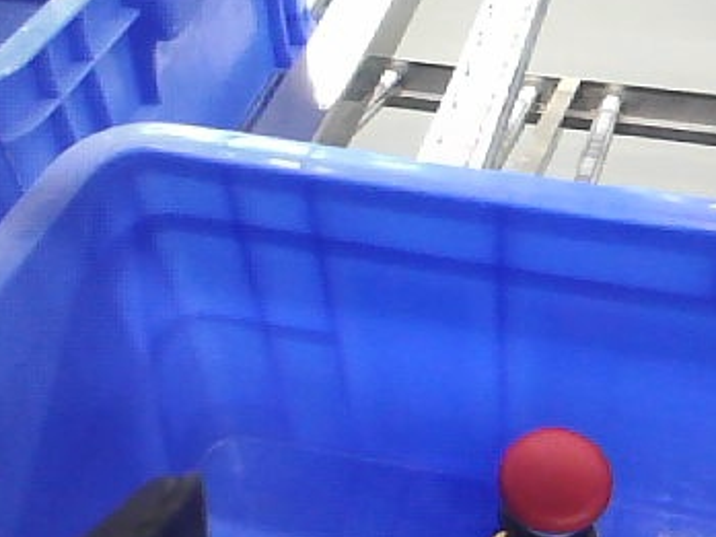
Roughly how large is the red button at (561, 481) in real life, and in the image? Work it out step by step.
Actual size ≈ 3.7 cm
Endpoints: (500, 481), (612, 481)
Apparent size = 612 − 500 = 112 px
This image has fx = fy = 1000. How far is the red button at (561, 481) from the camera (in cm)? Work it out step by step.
Depth = focal length × actual size ÷ apparent size = 1000 × 3.7 ÷ 112 = 33.0 cm
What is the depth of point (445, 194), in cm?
31.1
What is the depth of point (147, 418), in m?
0.383
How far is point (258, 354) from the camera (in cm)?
39.1
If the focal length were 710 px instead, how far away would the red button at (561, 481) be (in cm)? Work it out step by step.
Depth = focal length × actual size ÷ apparent size = 710 × 3.7 ÷ 112 = 23.5 cm
